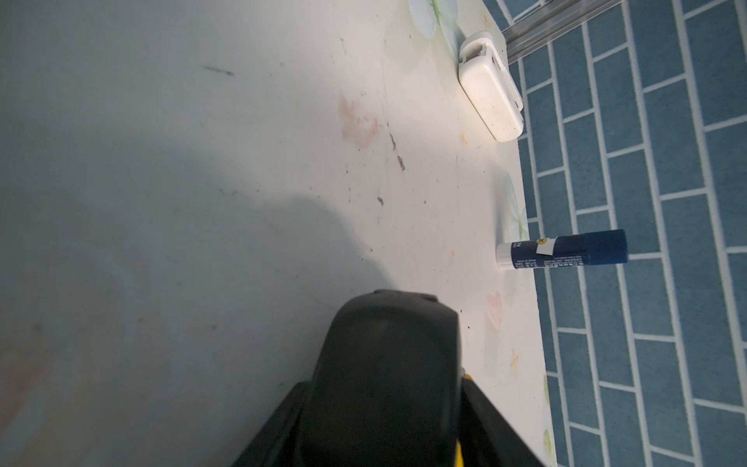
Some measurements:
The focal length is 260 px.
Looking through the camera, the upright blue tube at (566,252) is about 0.22 meters away.
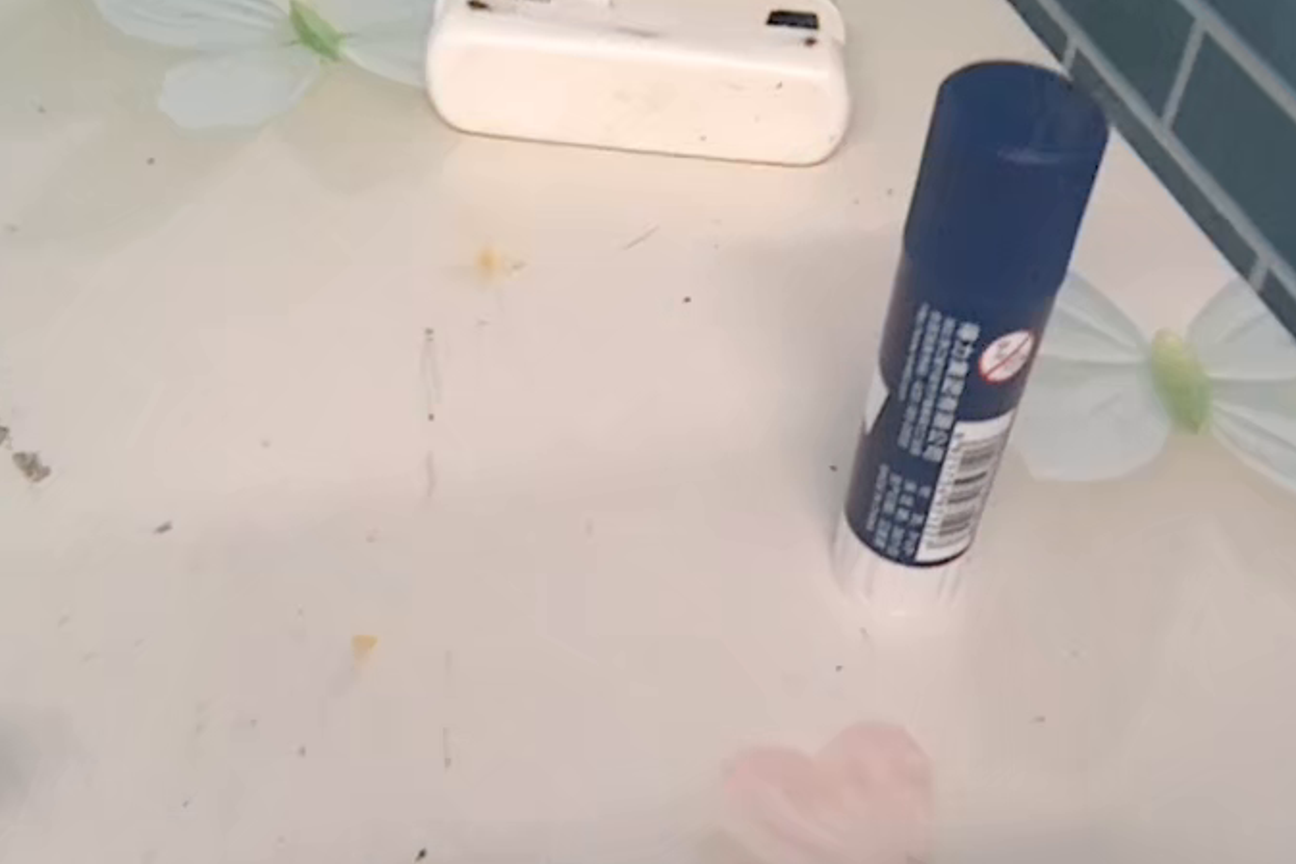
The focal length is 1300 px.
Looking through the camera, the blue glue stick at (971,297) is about 0.20 meters away.
